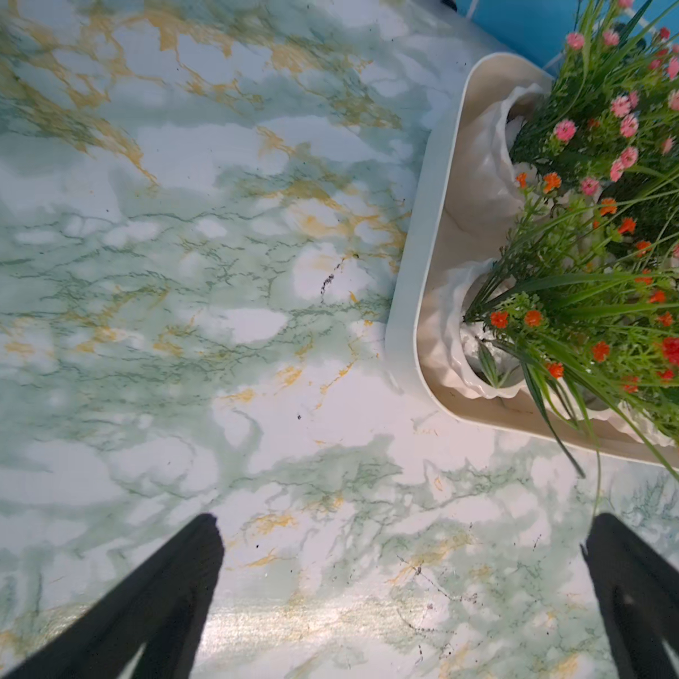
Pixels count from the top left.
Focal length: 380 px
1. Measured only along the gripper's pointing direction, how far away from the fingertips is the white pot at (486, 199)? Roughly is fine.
23 cm
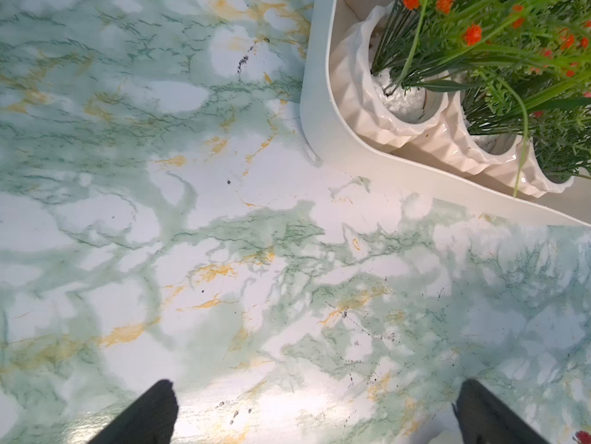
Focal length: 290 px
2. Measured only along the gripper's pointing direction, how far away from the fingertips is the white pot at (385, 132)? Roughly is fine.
16 cm
